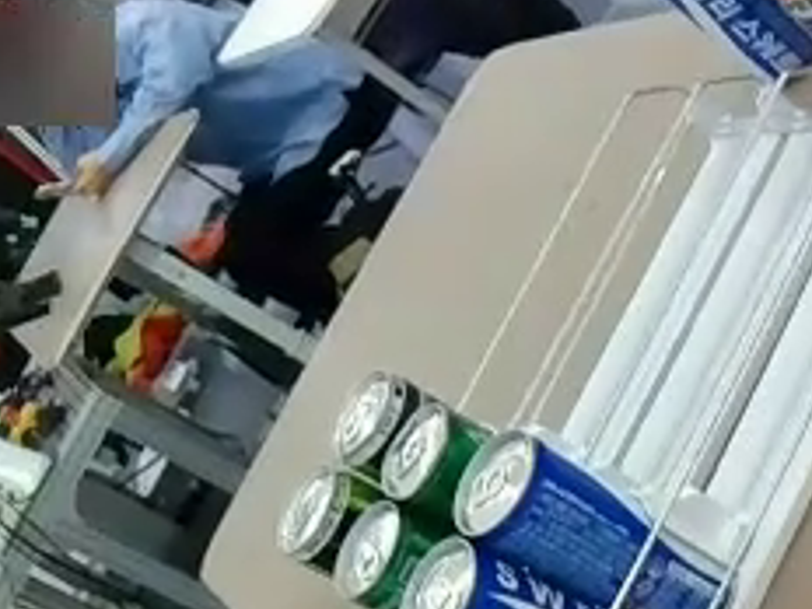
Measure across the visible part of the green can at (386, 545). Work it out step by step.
Physical size ≈ 5.0 cm
Opposite edges: (355, 603), (405, 511)
Size in pixels = √((405 − 355)² + (603 − 511)²) = 105 px
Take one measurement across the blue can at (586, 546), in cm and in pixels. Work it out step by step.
Physical size ≈ 4.8 cm
Opposite edges: (560, 585), (621, 495)
Size in pixels = √((621 − 560)² + (585 − 495)²) = 109 px
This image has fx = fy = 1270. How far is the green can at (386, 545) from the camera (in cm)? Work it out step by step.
Distance = focal length × physical size ÷ size in pixels = 1270 × 5.0 ÷ 105 = 60.5 cm
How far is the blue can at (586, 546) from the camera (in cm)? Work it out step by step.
Distance = focal length × physical size ÷ size in pixels = 1270 × 4.8 ÷ 109 = 55.9 cm
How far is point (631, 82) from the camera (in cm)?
95.7
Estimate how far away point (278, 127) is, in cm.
282.1
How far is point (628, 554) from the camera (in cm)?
55.9
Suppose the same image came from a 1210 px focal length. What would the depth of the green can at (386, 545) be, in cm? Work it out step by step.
Distance = focal length × physical size ÷ size in pixels = 1210 × 5.0 ÷ 105 = 57.6 cm
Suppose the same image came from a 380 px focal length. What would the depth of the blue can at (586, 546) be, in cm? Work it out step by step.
Distance = focal length × physical size ÷ size in pixels = 380 × 4.8 ÷ 109 = 16.7 cm
